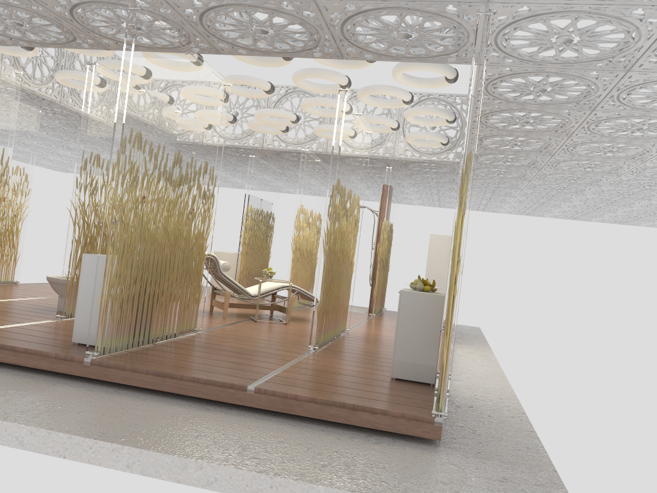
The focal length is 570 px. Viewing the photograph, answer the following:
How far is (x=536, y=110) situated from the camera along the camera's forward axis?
20.6ft

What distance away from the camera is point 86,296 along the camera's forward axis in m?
4.53

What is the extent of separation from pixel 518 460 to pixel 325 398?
1243mm

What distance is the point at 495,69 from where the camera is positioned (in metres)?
5.15

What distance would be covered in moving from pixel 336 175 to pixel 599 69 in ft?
8.18

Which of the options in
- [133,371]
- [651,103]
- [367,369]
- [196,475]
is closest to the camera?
[196,475]

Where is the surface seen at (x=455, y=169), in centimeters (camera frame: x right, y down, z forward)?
(232, -141, 1038)

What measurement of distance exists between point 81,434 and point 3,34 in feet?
15.2

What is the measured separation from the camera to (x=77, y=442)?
300 cm

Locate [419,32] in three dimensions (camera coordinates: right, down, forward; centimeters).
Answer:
(73, -171, 454)

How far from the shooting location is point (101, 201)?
603 cm

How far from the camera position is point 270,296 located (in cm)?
1148

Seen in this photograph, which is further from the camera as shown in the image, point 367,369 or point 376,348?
point 376,348

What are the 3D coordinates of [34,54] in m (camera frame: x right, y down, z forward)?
(-3.65, -2.38, 7.06)

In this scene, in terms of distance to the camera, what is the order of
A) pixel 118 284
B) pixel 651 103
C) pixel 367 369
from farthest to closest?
pixel 651 103 → pixel 367 369 → pixel 118 284

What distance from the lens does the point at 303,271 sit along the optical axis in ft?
31.9

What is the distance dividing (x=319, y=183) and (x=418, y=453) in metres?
7.21

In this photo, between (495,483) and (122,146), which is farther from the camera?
(122,146)

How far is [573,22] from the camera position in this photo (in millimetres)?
4057

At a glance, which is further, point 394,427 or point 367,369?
point 367,369

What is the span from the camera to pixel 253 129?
1001 centimetres

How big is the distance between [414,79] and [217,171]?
252 cm

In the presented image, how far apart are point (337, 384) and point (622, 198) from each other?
9.58 meters
